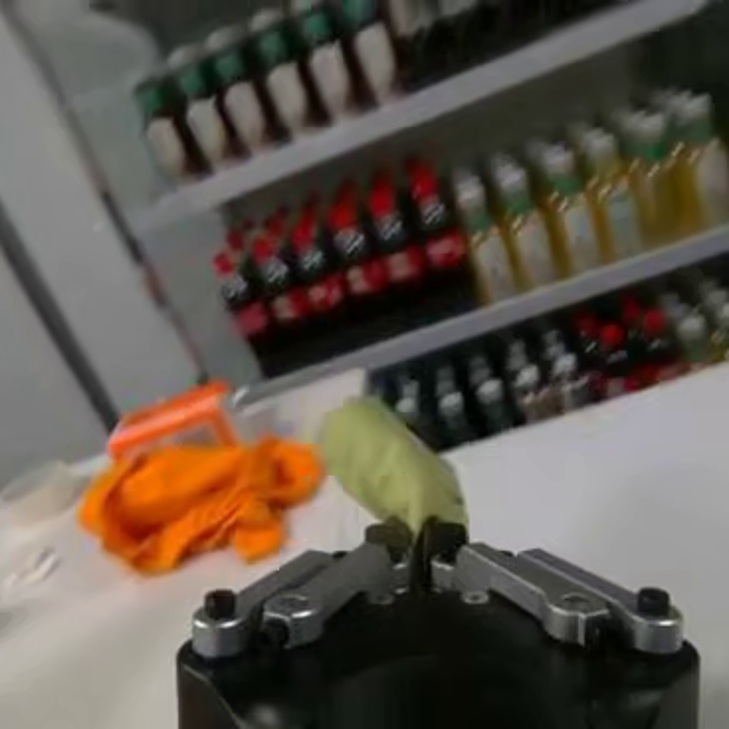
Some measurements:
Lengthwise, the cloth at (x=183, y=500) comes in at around 23.9 cm.
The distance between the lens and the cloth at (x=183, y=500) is 67.2 cm.
